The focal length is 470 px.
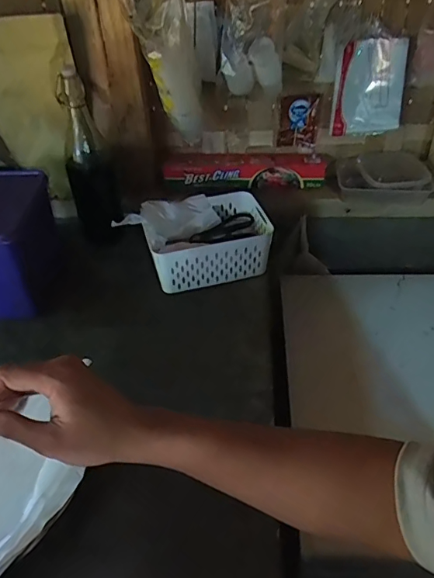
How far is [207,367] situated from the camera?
66.6 centimetres

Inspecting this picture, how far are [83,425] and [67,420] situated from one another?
1.2 centimetres

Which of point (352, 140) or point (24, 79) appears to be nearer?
point (24, 79)

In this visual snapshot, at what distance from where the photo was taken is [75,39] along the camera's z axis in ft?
2.60

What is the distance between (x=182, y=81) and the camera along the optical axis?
28.39 inches

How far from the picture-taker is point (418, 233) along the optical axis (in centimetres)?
93.8

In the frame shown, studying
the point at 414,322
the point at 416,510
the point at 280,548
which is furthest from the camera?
the point at 414,322

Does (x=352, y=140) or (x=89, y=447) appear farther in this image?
(x=352, y=140)

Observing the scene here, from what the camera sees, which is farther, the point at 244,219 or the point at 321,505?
the point at 244,219

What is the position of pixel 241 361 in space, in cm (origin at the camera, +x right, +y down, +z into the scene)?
(3.5, 10.7, 68.1)

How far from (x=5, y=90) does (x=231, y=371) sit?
61.8cm

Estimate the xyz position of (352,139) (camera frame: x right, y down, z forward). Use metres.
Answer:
(0.256, -0.284, 0.892)

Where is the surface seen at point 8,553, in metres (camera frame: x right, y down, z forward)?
(-0.202, 0.256, 0.444)

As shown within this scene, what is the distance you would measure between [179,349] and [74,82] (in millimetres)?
453

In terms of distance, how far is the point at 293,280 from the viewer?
2.988ft

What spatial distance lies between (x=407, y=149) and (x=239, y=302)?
0.49m

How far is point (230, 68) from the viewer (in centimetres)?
72.9

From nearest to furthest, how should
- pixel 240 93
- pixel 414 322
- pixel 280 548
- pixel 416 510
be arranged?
1. pixel 416 510
2. pixel 280 548
3. pixel 240 93
4. pixel 414 322

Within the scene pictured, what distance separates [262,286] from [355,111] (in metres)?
0.37

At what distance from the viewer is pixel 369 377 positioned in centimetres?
83.1

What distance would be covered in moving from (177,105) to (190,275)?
27.1cm

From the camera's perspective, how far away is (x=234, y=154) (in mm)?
944

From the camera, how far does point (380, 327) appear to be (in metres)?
0.86
